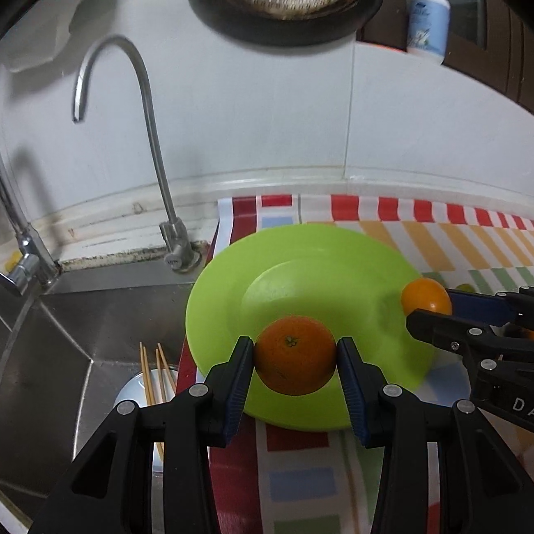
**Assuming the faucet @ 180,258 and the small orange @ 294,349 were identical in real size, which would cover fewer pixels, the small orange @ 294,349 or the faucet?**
The faucet.

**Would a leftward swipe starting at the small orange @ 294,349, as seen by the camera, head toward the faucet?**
Yes.

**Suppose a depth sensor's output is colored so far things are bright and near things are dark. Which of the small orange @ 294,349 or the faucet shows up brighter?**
The faucet.

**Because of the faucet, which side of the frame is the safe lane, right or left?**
Right.

